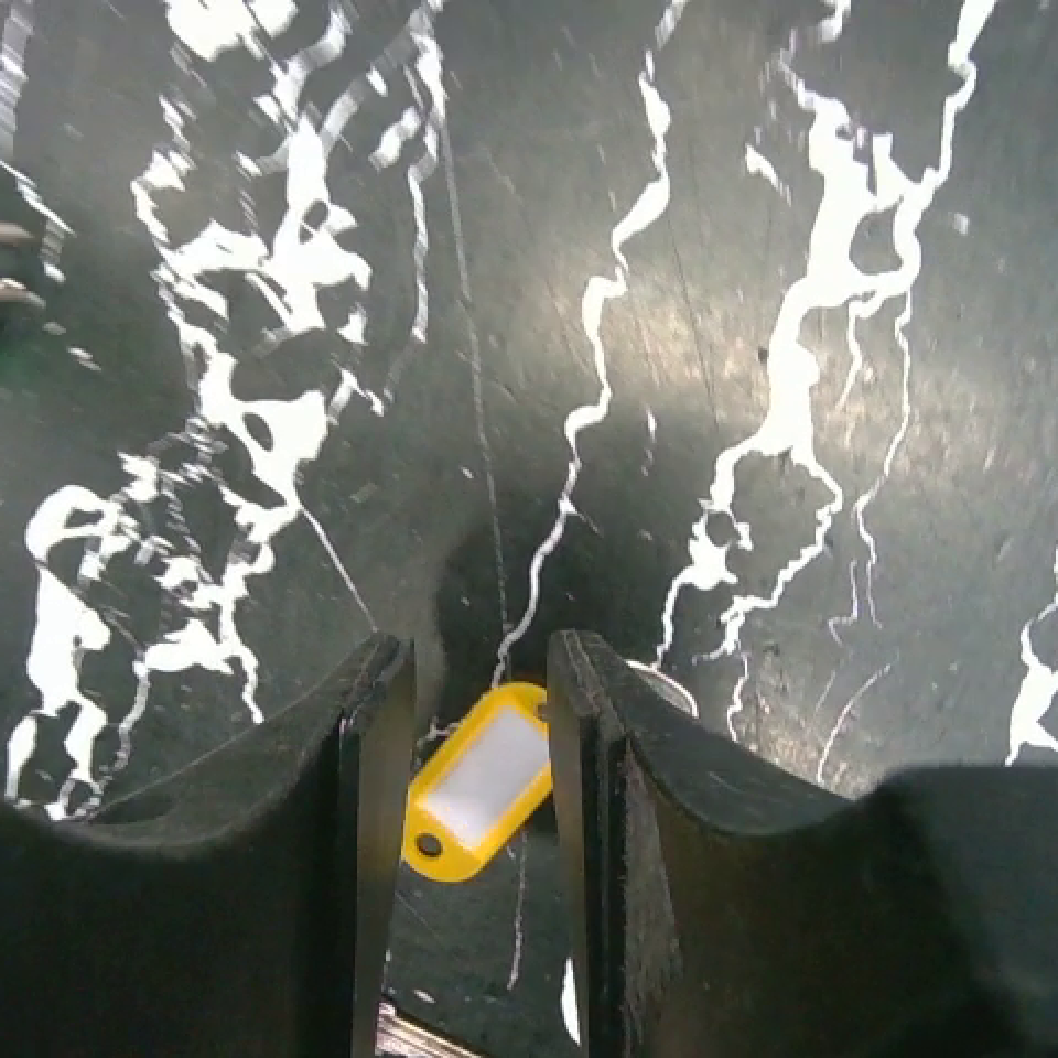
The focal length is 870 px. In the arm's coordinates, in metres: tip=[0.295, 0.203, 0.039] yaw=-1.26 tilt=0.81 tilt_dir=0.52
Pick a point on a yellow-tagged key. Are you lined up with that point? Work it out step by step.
Yellow-tagged key: pixel (477, 792)
Spot straight below the gripper: (482, 610)
Error right in the picture ≈ -0.001 m
Error up in the picture ≈ -0.037 m
Picture right, in the arm's axes = (cos(yaw), sin(yaw)) = (cos(-1.26), sin(-1.26)) = (0.306, -0.952)
Picture up, in the arm's axes = (-sin(yaw), cos(yaw)) = (0.952, 0.306)
Move = error right × picture right + error up × picture up = -0.001 × (0.306, -0.952) + (-0.037) × (0.952, 0.306) = (-0.036, -0.010) m
New position = tip + move = (0.295, 0.203) + (-0.036, -0.010) = (0.259, 0.193) m
Distance to move = √((-0.036)² + (-0.010)²) = 0.037 m
Lined up (within 0.02 m)? 0.037 ≥ 0.02, so no
